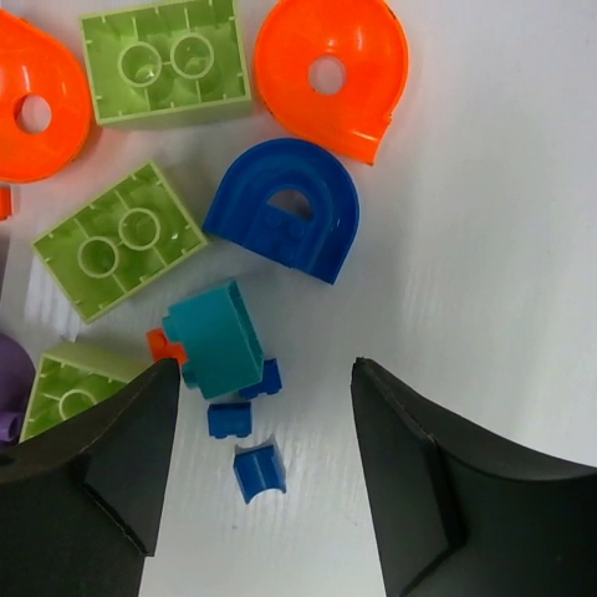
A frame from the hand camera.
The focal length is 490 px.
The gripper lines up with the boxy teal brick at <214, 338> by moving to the left.
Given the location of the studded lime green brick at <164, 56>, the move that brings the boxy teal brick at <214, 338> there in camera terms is 1.5 centimetres left, 8.6 centimetres up and 0.0 centimetres back.
